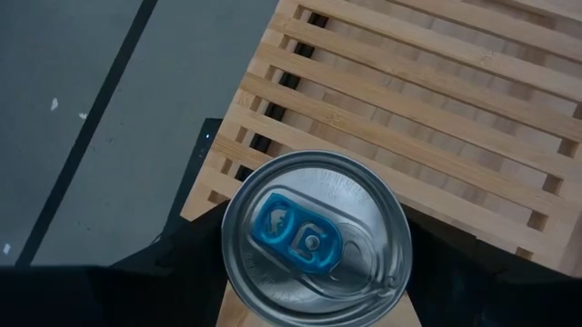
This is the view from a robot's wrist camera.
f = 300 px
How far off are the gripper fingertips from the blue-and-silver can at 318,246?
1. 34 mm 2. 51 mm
1
